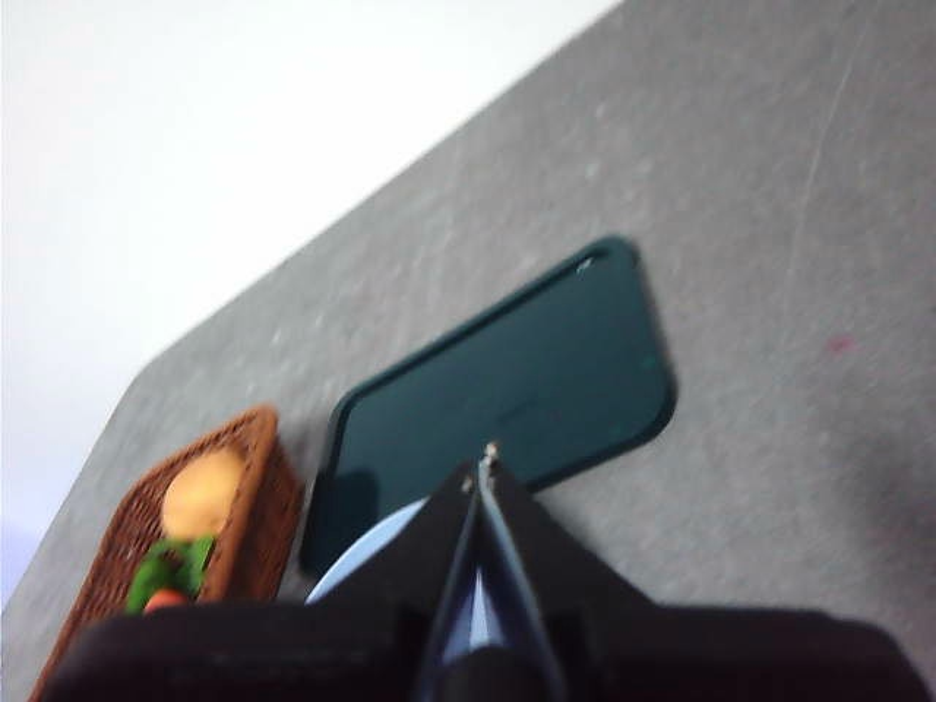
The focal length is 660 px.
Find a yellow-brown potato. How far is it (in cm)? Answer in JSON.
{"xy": [199, 496], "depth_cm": 43.9}
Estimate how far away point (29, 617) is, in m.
0.71
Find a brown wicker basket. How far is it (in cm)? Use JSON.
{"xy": [244, 566], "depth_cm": 39.9}
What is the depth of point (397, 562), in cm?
8.9
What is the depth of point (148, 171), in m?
0.81
